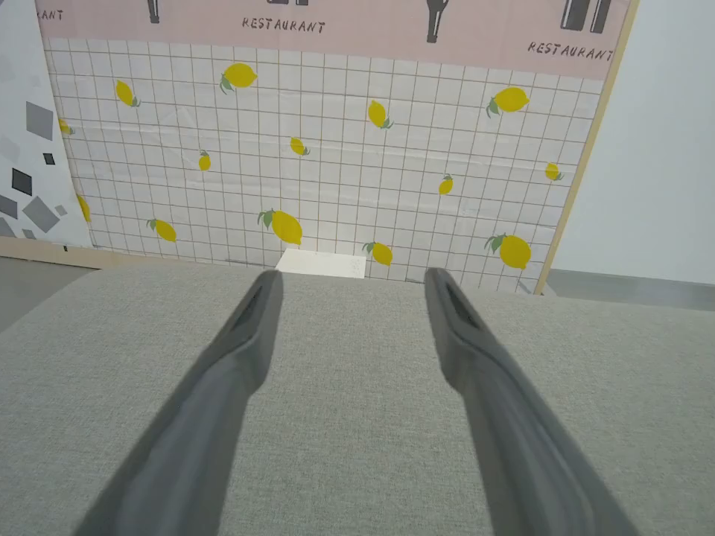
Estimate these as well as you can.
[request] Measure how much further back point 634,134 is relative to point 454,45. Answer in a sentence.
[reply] Behind point 454,45, at a greater camera distance, sits point 634,134, by 227 millimetres.
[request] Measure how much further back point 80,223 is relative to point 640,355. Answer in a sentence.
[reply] Behind point 640,355, at a greater camera distance, sits point 80,223, by 619 millimetres.
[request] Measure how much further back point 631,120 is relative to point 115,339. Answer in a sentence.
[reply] Behind point 115,339, at a greater camera distance, sits point 631,120, by 621 millimetres.
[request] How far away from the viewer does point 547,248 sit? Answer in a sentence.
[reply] From the viewpoint of this photo, point 547,248 is 930 millimetres away.
